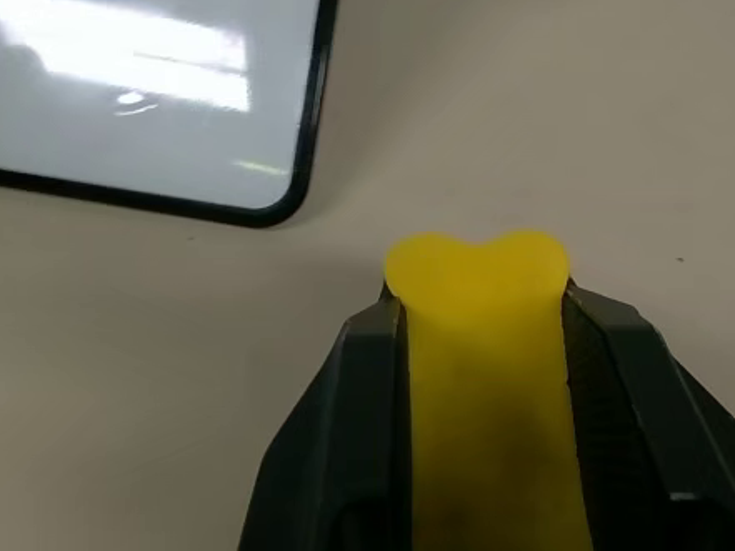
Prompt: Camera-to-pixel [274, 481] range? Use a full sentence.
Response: Relative to the camera, pixel [274, 481] sits at a depth of 6.6 cm.

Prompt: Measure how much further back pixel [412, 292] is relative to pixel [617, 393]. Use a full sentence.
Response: Pixel [412, 292] sits deeper in the scene than pixel [617, 393], by 2.7 cm.

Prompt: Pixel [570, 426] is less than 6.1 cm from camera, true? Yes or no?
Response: no

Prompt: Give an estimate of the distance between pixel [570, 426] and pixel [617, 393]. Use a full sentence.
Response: The vector from pixel [570, 426] to pixel [617, 393] has a length of 2.0 cm.

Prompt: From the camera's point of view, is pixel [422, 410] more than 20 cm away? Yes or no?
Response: no

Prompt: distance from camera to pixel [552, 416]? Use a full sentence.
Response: The distance between the lens and pixel [552, 416] is 8.9 cm.

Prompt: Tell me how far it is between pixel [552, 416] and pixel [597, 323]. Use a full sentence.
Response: A string stretched from pixel [552, 416] to pixel [597, 323] would measure 1.7 cm.

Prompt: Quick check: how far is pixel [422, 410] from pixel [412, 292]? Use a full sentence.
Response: A straight line from pixel [422, 410] to pixel [412, 292] would be 1.8 cm long.

